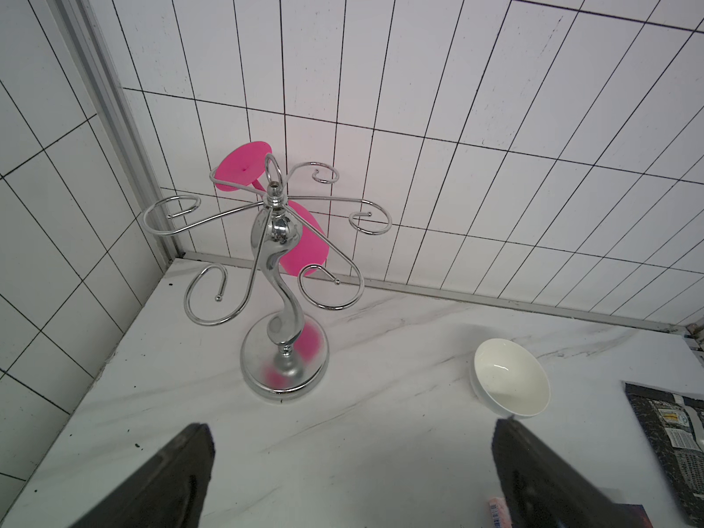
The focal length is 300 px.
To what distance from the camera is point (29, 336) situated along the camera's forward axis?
1.169 ft

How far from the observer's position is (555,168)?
47.4cm

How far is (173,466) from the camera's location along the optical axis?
3.00 inches

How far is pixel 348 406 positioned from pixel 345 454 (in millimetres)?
62

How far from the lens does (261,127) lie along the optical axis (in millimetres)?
451

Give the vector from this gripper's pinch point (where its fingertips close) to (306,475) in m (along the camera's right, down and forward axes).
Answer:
(-0.058, 0.218, 0.302)

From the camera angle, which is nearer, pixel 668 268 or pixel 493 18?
pixel 493 18

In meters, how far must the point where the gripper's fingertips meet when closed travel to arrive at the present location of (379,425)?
0.402

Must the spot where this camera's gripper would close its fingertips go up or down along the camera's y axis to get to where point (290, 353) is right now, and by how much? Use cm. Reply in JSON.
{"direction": "down", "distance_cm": 8.8}

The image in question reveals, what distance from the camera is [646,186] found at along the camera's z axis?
485mm

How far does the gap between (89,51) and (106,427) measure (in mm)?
468

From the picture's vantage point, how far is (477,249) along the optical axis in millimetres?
590

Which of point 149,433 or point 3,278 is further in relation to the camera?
point 149,433

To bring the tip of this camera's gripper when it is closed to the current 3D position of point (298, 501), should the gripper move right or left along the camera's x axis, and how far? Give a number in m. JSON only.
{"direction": "left", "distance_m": 0.067}

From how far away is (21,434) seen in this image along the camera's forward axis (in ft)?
1.186

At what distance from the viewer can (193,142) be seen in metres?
0.473

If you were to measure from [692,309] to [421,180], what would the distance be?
2.230 feet

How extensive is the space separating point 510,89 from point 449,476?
50.5 cm

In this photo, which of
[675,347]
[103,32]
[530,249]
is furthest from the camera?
[675,347]

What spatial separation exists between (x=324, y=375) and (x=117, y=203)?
1.412 ft

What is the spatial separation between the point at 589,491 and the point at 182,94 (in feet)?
1.785

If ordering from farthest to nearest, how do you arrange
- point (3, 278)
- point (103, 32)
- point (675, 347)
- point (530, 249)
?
point (675, 347), point (530, 249), point (103, 32), point (3, 278)

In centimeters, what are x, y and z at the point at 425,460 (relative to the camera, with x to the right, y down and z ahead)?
(10.5, 26.6, 43.1)

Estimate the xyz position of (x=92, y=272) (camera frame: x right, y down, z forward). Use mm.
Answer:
(-397, 12, 438)

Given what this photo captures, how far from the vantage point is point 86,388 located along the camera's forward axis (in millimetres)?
451

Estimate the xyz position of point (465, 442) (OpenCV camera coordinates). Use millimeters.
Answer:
(171, 254, 454)

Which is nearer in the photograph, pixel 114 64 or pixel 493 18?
pixel 493 18
